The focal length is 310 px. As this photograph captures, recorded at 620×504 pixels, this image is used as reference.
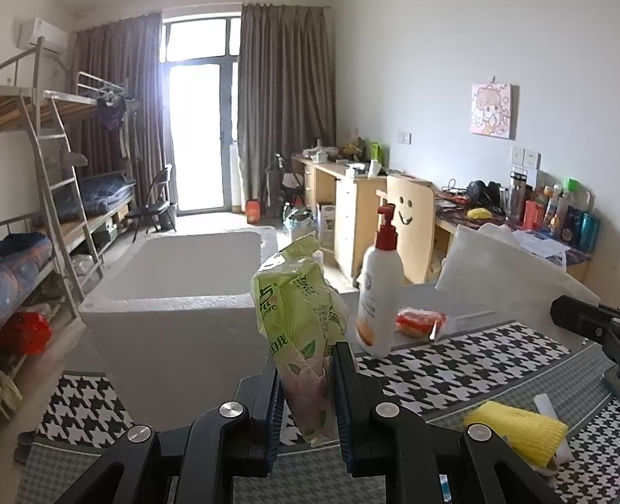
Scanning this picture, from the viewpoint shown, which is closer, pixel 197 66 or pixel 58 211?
pixel 58 211

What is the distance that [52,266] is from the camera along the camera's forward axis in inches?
54.45

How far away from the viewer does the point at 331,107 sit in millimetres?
3569

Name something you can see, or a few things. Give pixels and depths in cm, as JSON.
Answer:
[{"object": "green tissue pack", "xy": [301, 319], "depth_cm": 10.7}, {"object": "white pump bottle", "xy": [380, 289], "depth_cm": 35.7}, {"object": "tablecloth", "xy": [479, 359], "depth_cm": 37.3}, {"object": "white foam box", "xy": [187, 324], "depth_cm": 20.7}, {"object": "yellow sponge", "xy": [519, 428], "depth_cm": 21.2}]

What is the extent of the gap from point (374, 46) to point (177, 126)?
246.3 centimetres

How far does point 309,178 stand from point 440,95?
5.019 ft

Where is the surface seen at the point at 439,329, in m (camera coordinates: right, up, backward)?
(0.194, -0.113, -0.417)

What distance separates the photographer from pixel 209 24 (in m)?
2.94

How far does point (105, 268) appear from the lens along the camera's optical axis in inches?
89.83

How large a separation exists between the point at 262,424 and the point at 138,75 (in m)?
4.03

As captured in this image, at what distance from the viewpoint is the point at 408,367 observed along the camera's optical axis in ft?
1.21

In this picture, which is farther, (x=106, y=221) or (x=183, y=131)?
(x=183, y=131)

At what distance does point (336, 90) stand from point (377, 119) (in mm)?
1200

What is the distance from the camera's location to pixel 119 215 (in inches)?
110.17

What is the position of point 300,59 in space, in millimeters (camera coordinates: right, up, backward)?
(-112, 2413, -3267)

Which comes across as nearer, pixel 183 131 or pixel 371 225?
pixel 371 225

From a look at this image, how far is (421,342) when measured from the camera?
418 millimetres

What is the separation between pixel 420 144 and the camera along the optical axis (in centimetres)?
203.8
